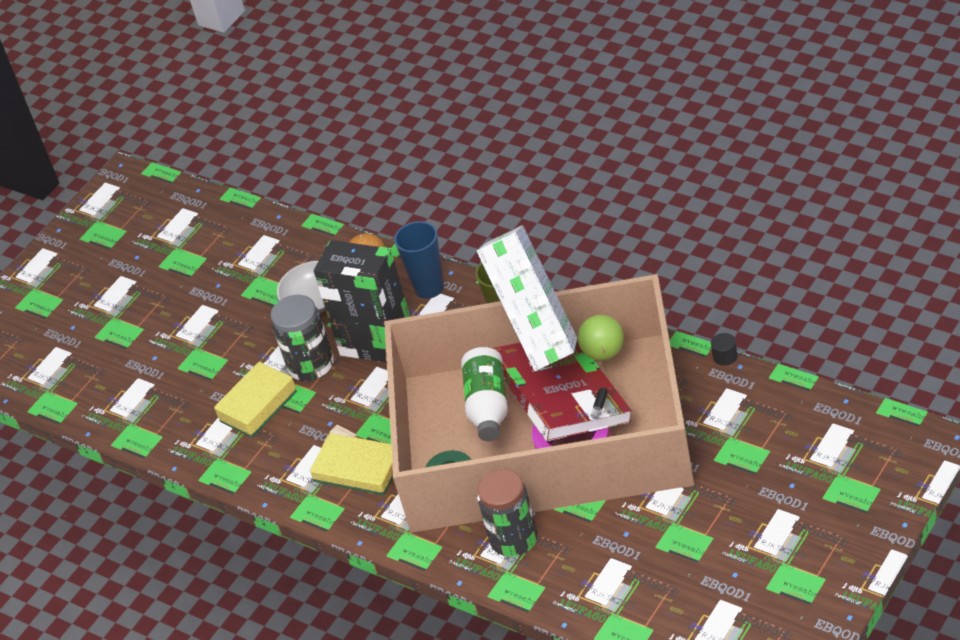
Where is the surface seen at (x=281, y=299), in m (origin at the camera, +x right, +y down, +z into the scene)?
(-0.293, -0.030, 3.426)

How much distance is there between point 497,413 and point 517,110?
185.2 centimetres

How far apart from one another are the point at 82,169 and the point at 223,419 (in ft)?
5.851

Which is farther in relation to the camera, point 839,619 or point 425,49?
point 425,49

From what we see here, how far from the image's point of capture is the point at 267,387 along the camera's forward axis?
3429 mm

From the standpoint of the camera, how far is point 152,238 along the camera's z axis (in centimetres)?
375.5

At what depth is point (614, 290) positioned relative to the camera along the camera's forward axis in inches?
131.31

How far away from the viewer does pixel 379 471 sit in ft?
10.784

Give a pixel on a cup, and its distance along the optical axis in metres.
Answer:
(421,258), 3.476 metres

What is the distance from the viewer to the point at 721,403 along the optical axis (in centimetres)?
329.8

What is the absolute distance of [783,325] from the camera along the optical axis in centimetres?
439.2

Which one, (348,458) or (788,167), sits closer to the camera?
(348,458)

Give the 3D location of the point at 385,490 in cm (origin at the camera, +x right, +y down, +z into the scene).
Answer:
(-13.4, 24.2, 328.8)

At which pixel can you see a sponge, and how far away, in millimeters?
(354, 464), 3304 millimeters

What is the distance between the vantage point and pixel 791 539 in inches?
122.42

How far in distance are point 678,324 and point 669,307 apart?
0.165ft

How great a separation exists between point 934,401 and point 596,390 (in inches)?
45.16

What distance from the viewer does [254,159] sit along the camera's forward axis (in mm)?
4997

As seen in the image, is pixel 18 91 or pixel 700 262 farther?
pixel 18 91
